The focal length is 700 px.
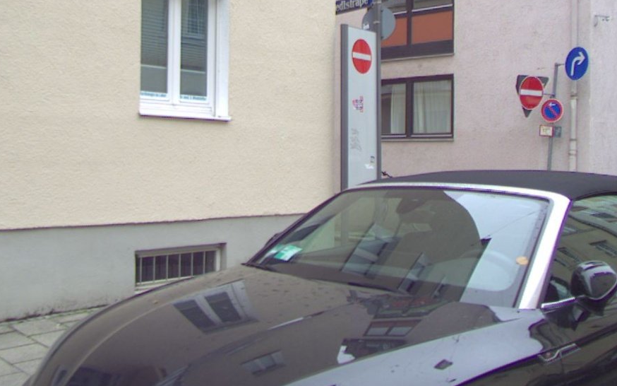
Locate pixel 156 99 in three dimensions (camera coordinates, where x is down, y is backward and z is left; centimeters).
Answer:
(-87, -661, 148)

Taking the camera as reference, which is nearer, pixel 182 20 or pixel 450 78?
pixel 182 20

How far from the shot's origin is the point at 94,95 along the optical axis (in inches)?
232

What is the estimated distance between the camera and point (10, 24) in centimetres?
528

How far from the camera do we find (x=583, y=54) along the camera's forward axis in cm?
1303

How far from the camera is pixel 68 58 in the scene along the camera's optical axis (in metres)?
5.68

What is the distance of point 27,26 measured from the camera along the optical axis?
5389 millimetres

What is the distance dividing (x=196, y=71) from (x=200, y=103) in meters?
0.31

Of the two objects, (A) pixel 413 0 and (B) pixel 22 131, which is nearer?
(B) pixel 22 131

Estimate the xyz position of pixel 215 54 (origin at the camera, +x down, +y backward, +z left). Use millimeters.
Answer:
(-1380, -7129, 967)

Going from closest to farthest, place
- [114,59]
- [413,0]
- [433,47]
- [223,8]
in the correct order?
[114,59]
[223,8]
[433,47]
[413,0]

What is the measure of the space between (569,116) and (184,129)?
9.22 metres

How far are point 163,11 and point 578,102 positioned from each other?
9.29 meters

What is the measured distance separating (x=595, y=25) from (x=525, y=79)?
62.6 inches

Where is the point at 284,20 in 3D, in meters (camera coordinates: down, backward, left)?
(-1.80, -7.58, 0.28)

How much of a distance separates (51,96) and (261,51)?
2508 mm

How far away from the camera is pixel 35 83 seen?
547cm

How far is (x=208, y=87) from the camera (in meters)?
7.06

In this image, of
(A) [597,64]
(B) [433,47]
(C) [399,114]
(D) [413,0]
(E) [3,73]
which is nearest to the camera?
(E) [3,73]

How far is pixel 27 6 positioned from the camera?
5.38 meters

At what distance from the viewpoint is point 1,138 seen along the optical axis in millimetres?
5284

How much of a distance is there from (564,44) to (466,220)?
1051 cm

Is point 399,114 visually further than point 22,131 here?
Yes
